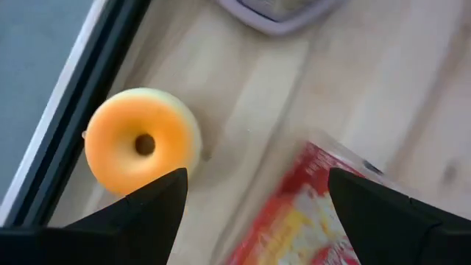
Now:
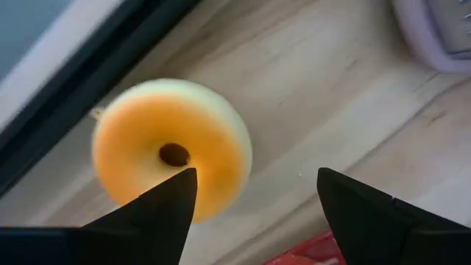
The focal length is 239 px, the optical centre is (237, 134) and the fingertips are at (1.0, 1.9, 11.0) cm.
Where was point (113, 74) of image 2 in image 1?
[91, 103]
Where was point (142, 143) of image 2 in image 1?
[120, 140]
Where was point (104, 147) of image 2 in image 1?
[93, 151]
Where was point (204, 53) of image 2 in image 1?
[147, 68]
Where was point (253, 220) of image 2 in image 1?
[230, 188]
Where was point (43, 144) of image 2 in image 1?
[57, 170]
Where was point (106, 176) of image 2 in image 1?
[99, 174]
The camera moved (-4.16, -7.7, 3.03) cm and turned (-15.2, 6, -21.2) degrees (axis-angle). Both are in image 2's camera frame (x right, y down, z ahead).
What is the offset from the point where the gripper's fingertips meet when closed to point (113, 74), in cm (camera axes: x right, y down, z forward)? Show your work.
Same point in image 1: (91, 103)
Lens distortion: small
Corrected for the turn = (91, 103) rotated by (15.2, -6, 21.2) degrees = (74, -37)
Shift in y = -37 - 74 = -111 px
Pixels from centre = -37 - 134 = -171 px
Depth = (focal length * move down - pixels from centre * move ahead) / shift = (239 * (-7.7) - (-171) * 3.03) / (-111) = (-1840.3 - (-518.13)) / (-111) = -1322.17 / (-111) = 11.9 cm
Right of the camera = (x - centre x) * depth / focal length = (113 - 237) * 11.9 / 239 = -6.2 cm
Down from the camera = (y - centre y) * depth / focal length = (74 - 134) * 11.9 / 239 = -3.0 cm
Offset = (right, down, depth) - fingertips = (-6.2, -3.0, 11.9) - (1.0, 1.9, 11.0) = (-7.2, -4.9, 0.9) cm
Is that point where the fingertips would close? no
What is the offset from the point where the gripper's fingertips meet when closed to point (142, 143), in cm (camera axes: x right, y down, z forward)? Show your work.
Same point in image 1: (120, 140)
Lens distortion: small
Corrected for the turn = (120, 140) rotated by (15.2, -6, 21.2) degrees = (99, 22)
Shift in y = 22 - 143 = -121 px
Pixels from centre = 22 - 134 = -112 px
Depth = (focal length * move down - pixels from centre * move ahead) / shift = (239 * (-7.7) - (-112) * 3.03) / (-121) = (-1840.3 - (-339.36)) / (-121) = -1500.94 / (-121) = 12.4 cm
Right of the camera = (x - centre x) * depth / focal length = (142 - 237) * 12.4 / 239 = -4.9 cm
Down from the camera = (y - centre y) * depth / focal length = (143 - 134) * 12.4 / 239 = 0.5 cm
Offset = (right, down, depth) - fingertips = (-4.9, 0.5, 12.4) - (1.0, 1.9, 11.0) = (-5.9, -1.4, 1.4) cm
Is that point where the fingertips would close? no
